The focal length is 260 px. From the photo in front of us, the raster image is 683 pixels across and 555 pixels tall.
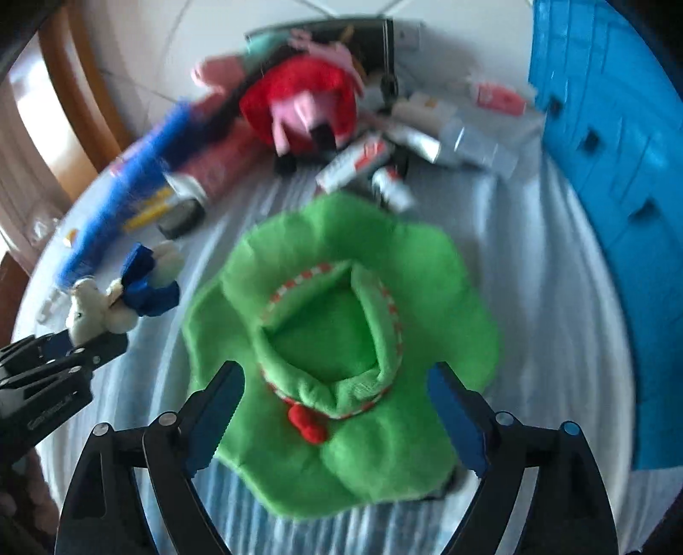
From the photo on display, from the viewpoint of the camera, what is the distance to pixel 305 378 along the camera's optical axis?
12.2cm

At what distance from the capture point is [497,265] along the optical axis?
18.1 centimetres

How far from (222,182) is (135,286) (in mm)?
163

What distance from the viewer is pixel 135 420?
140mm

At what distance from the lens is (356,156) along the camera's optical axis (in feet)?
0.697

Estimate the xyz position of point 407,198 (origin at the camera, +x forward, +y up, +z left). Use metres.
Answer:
(0.197, 0.074, -0.056)

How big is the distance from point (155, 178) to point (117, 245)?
4.10 inches

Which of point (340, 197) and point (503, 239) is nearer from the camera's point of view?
point (340, 197)

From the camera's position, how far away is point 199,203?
0.240 m

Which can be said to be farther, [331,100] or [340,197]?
[331,100]

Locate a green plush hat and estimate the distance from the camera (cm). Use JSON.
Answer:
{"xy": [341, 341], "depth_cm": 13.5}

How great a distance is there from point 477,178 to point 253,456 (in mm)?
311

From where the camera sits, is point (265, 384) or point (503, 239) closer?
point (265, 384)

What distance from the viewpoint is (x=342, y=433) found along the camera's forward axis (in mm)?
117

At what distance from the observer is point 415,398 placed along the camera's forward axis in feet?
0.399

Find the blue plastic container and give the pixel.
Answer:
[618, 170]

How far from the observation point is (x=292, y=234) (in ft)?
0.519

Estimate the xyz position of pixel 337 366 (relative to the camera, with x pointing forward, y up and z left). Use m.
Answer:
(0.130, -0.038, 0.000)

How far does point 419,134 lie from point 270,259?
0.191m
